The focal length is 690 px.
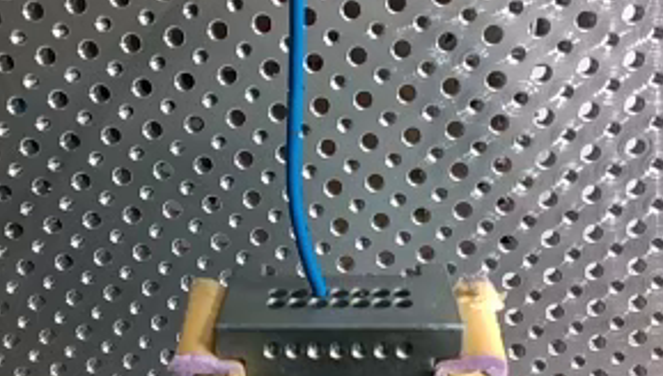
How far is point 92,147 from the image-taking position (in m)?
0.329

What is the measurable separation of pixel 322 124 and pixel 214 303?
0.205 m

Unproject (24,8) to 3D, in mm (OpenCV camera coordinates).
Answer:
(-137, -80, 311)

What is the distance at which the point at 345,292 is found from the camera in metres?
0.123

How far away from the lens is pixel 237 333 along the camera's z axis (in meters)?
0.114

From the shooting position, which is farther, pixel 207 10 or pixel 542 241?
pixel 542 241

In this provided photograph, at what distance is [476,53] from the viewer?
0.310 m

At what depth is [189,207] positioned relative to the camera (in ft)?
1.103

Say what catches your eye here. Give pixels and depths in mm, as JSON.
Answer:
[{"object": "black connector", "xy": [338, 335], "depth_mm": 113}]

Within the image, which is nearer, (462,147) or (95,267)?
(462,147)

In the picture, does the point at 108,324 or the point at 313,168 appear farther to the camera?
the point at 108,324

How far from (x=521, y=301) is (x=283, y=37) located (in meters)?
0.174

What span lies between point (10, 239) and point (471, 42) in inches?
9.54

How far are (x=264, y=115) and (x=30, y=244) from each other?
136 mm

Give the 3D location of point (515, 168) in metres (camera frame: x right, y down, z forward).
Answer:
(0.086, -0.009, 0.325)

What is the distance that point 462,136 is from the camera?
321 millimetres

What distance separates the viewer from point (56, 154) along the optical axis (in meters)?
0.331

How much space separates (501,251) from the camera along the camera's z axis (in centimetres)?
33.8
